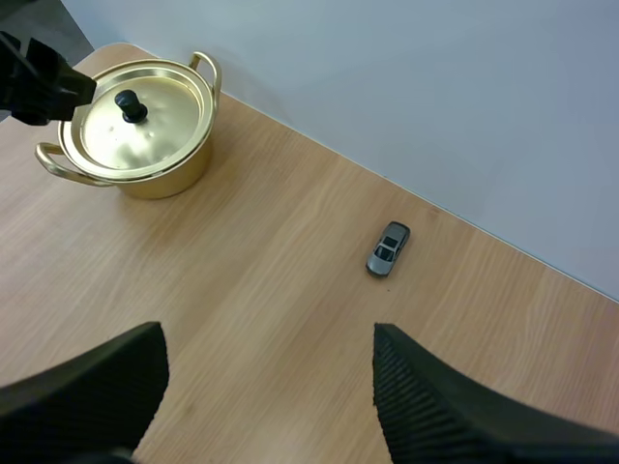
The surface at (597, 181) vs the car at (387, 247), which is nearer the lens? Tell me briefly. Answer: The surface at (597, 181).
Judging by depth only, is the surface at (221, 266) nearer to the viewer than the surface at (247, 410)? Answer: nope
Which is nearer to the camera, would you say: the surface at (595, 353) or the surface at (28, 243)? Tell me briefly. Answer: Going with the surface at (595, 353).
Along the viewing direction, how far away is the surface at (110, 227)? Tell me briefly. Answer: It's 440 mm away.
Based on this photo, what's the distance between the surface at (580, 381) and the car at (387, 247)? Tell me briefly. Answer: Best guess: 222 mm.
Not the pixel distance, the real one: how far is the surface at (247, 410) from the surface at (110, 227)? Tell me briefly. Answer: Straight line: 263 mm.
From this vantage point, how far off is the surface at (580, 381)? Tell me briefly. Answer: Maybe 355 mm.
